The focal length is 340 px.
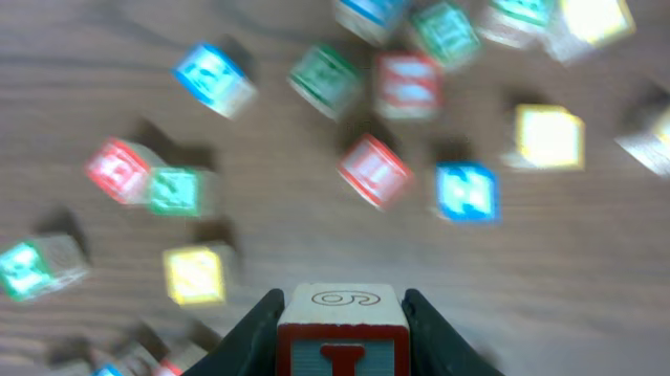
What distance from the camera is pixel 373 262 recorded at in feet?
0.766

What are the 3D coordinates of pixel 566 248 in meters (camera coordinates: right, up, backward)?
(0.157, -0.041, -0.228)

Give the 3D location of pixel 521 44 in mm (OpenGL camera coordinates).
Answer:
(127, 97, -228)

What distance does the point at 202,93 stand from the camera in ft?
0.693

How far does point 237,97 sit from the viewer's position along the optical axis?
0.228 metres

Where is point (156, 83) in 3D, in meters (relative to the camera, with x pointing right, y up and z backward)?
(-0.128, 0.075, -0.245)

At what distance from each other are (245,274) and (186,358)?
6.6 cm

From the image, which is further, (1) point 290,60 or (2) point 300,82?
(1) point 290,60

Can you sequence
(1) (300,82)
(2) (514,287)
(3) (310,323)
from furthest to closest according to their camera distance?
(2) (514,287)
(1) (300,82)
(3) (310,323)

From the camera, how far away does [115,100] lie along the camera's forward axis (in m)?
0.246

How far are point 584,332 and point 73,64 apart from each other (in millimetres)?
406

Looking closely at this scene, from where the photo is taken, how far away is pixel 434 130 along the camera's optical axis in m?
0.234

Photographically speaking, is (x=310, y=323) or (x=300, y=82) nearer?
(x=310, y=323)

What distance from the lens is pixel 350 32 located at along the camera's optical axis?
0.239 meters

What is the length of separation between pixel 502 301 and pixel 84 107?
326 millimetres

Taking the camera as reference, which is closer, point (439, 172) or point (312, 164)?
point (439, 172)

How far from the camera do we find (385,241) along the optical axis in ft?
0.766

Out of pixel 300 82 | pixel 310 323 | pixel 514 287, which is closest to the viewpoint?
pixel 310 323

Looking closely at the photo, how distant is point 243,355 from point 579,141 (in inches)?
10.05

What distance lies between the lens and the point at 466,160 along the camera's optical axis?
9.14 inches

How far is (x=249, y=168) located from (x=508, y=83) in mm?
189

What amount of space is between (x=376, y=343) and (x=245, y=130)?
0.647ft

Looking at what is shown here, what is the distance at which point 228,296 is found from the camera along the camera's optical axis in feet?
0.780
